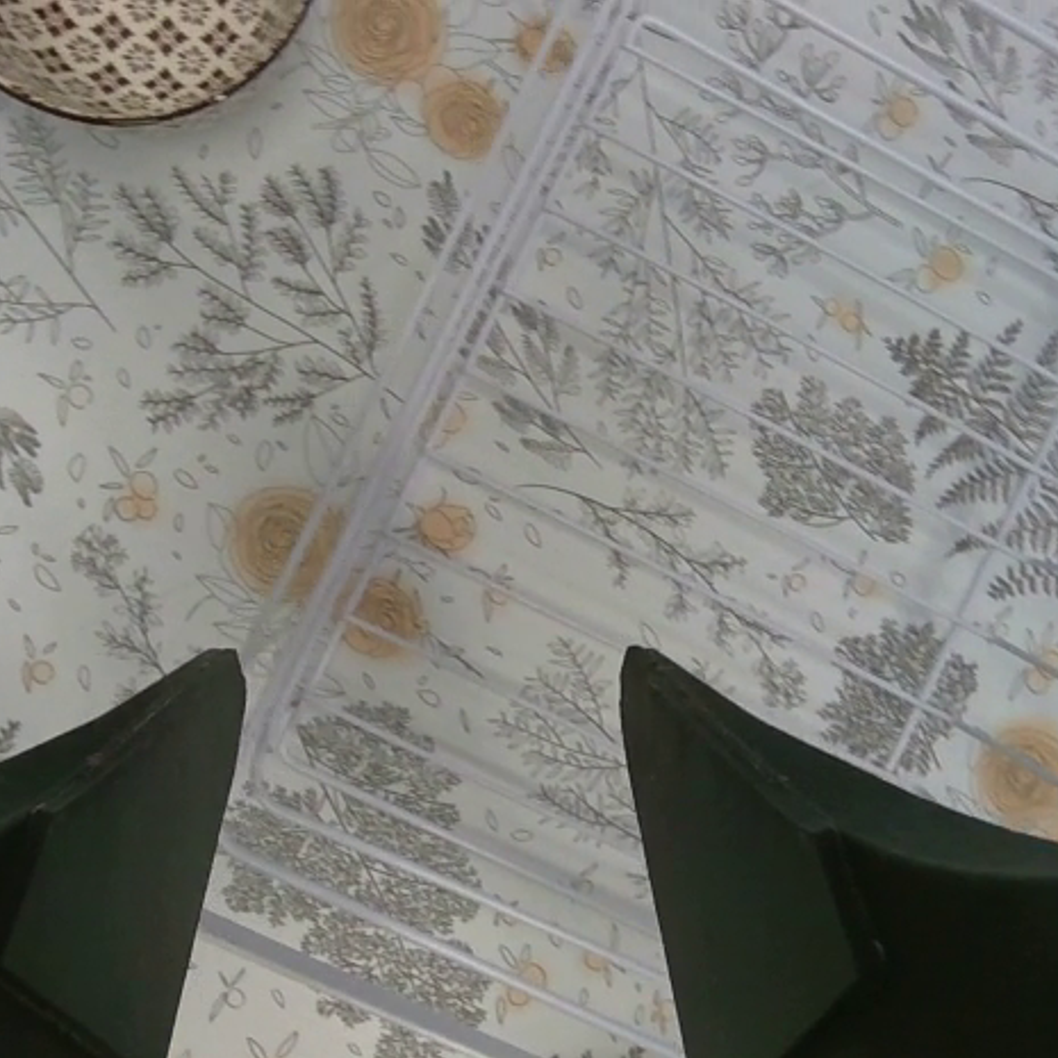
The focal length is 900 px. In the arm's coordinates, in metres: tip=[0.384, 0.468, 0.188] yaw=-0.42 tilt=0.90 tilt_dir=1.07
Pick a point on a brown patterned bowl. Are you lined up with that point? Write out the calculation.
Brown patterned bowl: at (89, 60)
Where the gripper would land if lowered straight down: (391, 618)
Gap right in the image ≈ -0.099 m
Gap up in the image ≈ 0.182 m
Image right, in the arm's axes = (cos(yaw), sin(yaw)) = (cos(-0.42), sin(-0.42)) = (0.913, -0.408)
Image up, in the arm's axes = (-sin(yaw), cos(yaw)) = (0.408, 0.913)
Move = gap right × image right + gap up × image up = -0.099 × (0.913, -0.408) + 0.182 × (0.408, 0.913) = (-0.016, 0.207) m
Target = tip + move = (0.384, 0.468) + (-0.016, 0.207) = (0.368, 0.675) m
Length of the move = √((-0.016)² + 0.207²) = 0.208 m
Lined up (within 0.02 m)? 0.208 ≥ 0.02, so no
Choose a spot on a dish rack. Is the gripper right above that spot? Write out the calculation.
Dish rack: at (772, 383)
Where the gripper would land if lowered straight down: (391, 618)
Gap right in the image ≈ 0.138 m
Gap up in the image ≈ 0.084 m
Image right, in the arm's axes = (cos(yaw), sin(yaw)) = (cos(-0.42), sin(-0.42)) = (0.913, -0.408)
Image up, in the arm's axes = (-sin(yaw), cos(yaw)) = (0.408, 0.913)
Move = gap right × image right + gap up × image up = 0.138 × (0.913, -0.408) + 0.084 × (0.408, 0.913) = (0.160, 0.020) m
Target = tip + move = (0.384, 0.468) + (0.160, 0.020) = (0.544, 0.488) m
Length of the move = √(0.160² + 0.020²) = 0.161 m
Lined up (within 0.02 m)? 0.161 ≥ 0.02, so no
